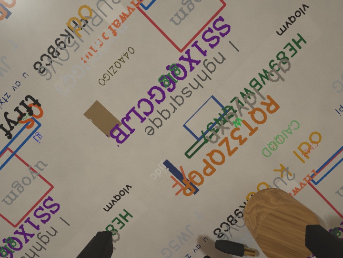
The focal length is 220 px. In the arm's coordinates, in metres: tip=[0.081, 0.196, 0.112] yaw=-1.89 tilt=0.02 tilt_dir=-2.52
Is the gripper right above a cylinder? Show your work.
Cylinder: pixel (278, 223)
Going straight down, the gripper lands at: (192, 184)
Offset right in the image ≈ 0.055 m
Offset up in the image ≈ -0.019 m
Image right, in the arm's axes = (cos(yaw), sin(yaw)) = (cos(-1.89), sin(-1.89)) = (-0.314, -0.949)
Image up, in the arm's axes = (-sin(yaw), cos(yaw)) = (0.949, -0.314)
Move = offset right × image right + offset up × image up = 0.055 × (-0.314, -0.949) + (-0.019) × (0.949, -0.314) = (-0.035, -0.046) m
Target = tip + move = (0.081, 0.196) + (-0.035, -0.046) = (0.046, 0.150) m
Distance to move = √((-0.035)² + (-0.046)²) = 0.058 m
Lined up (within 0.02 m)? 0.058 ≥ 0.02, so no
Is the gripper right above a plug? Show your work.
Plug: pixel (234, 248)
Going straight down, the gripper lands at: (192, 184)
Offset right in the image ≈ 0.031 m
Offset up in the image ≈ -0.050 m
Image right, in the arm's axes = (cos(yaw), sin(yaw)) = (cos(-1.89), sin(-1.89)) = (-0.314, -0.949)
Image up, in the arm's axes = (-sin(yaw), cos(yaw)) = (0.949, -0.314)
Move = offset right × image right + offset up × image up = 0.031 × (-0.314, -0.949) + (-0.050) × (0.949, -0.314) = (-0.057, -0.014) m
Target = tip + move = (0.081, 0.196) + (-0.057, -0.014) = (0.024, 0.182) m
Distance to move = √((-0.057)² + (-0.014)²) = 0.059 m
Lined up (within 0.02 m)? 0.059 ≥ 0.02, so no
